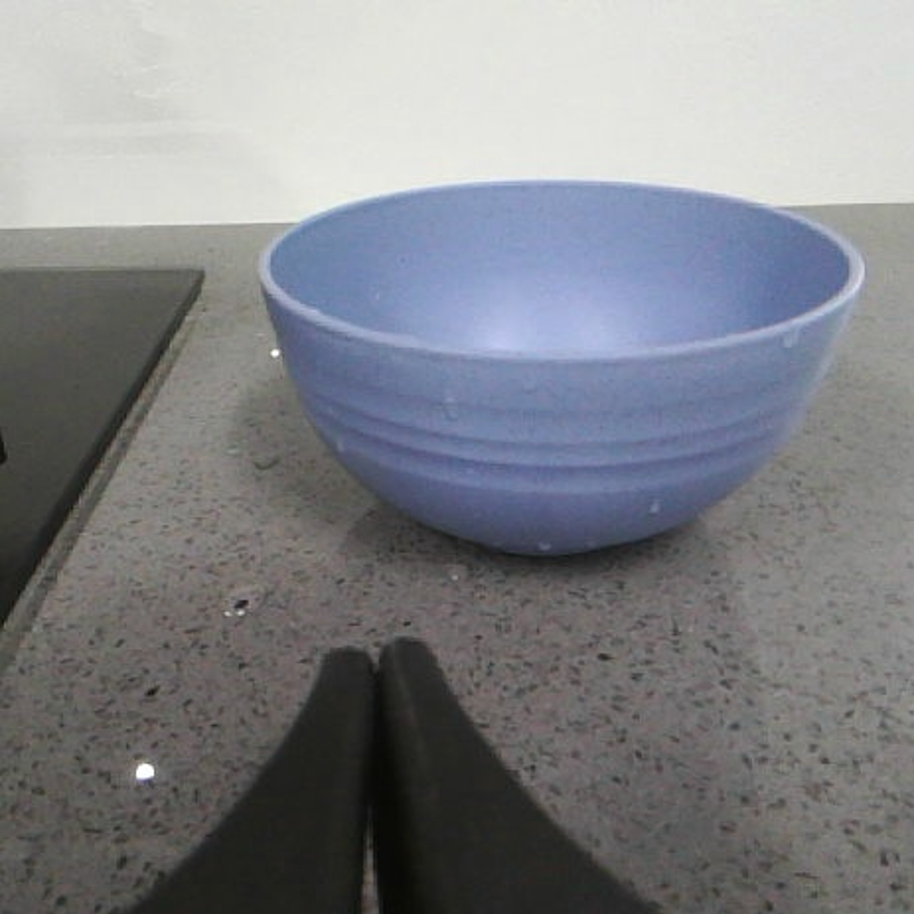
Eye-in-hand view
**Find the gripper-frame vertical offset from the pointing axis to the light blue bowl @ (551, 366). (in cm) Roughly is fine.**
2 cm up

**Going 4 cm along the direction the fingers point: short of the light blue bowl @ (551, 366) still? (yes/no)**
yes

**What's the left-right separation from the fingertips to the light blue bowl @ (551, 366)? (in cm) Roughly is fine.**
3 cm to the right

